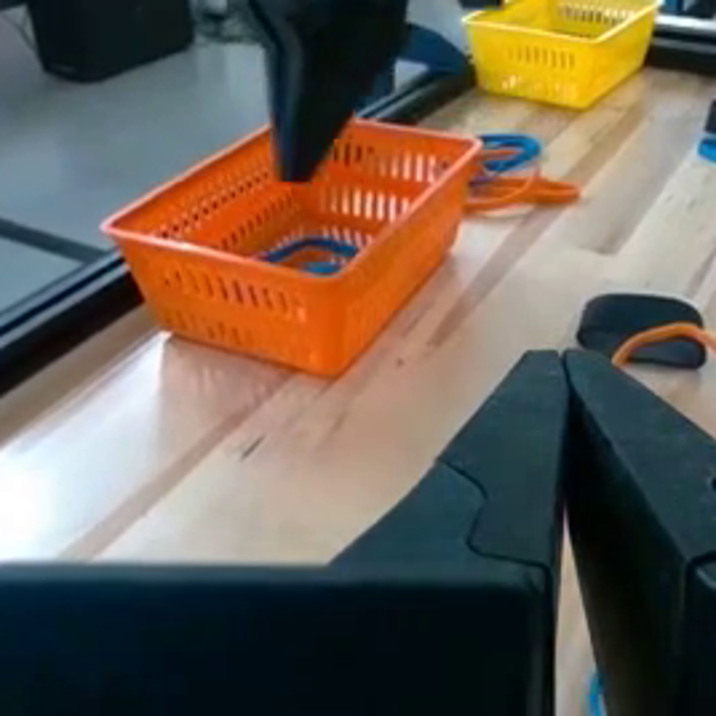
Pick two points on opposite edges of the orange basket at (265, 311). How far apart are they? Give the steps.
Physical span ≈ 13.2 cm
Edges: (148, 195), (436, 266)
Span in pixels = √((436 − 148)² + (266 − 195)²) = 297 px
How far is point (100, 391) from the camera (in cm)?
34.4
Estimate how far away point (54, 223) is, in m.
2.336
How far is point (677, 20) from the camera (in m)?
0.813
